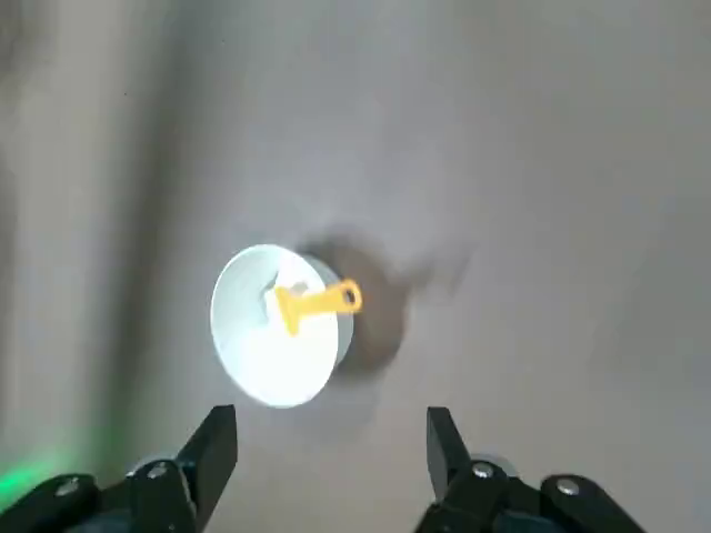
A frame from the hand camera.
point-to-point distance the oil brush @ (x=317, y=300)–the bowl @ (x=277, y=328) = 8 centimeters.
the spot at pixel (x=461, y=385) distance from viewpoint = 30 centimeters.
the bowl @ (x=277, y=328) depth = 35 centimeters.
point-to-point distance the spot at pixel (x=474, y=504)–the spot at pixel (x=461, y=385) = 22 centimeters.
